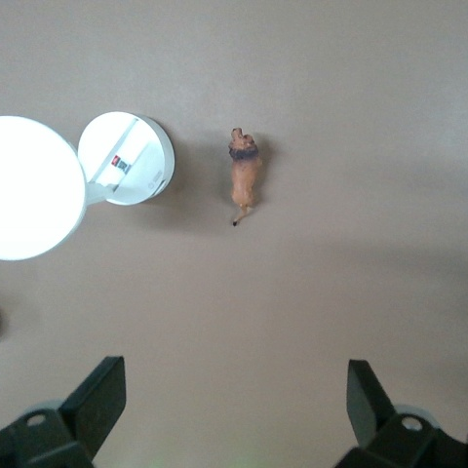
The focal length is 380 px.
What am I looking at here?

A view from above of a small brown animal figurine and a white object with two round parts on a plain beige surface, with black gripper fingers at the bottom.

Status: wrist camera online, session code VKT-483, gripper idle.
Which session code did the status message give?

The session code is VKT-483.

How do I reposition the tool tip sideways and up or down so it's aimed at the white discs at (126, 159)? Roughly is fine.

6 inches left, 5 inches up

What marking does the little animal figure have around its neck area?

A dark band

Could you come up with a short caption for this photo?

Toy animal beside white round object

